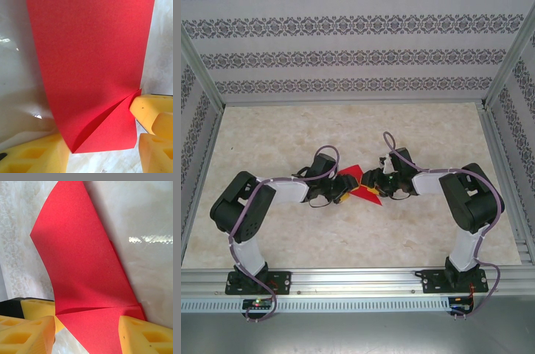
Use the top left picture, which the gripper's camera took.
Ignoring sideways offset, the red paper located at (91,72) is ahead of the fingertips along the gripper's pointing direction by 0.6 inches.
Lining up the fingers on the red paper located at (91,72) means moving them 0.3 inches left and 1.6 inches up.
